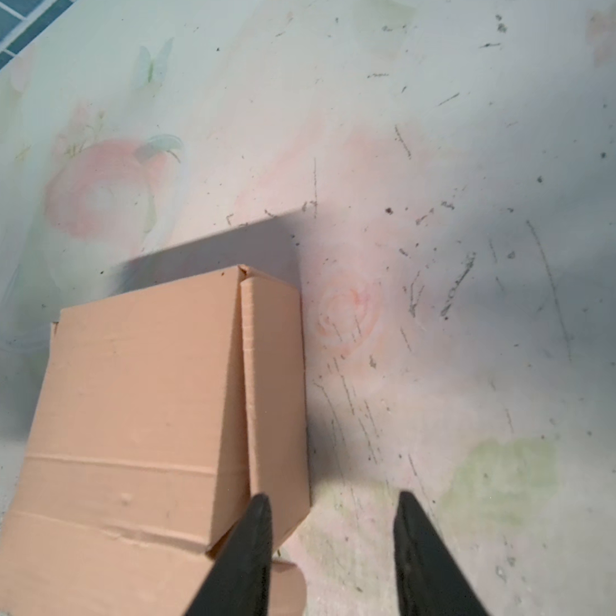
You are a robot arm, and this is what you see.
required lateral move for the box at [170, 422]: Left
fingertip plane to the box at [170, 422]: 58 mm
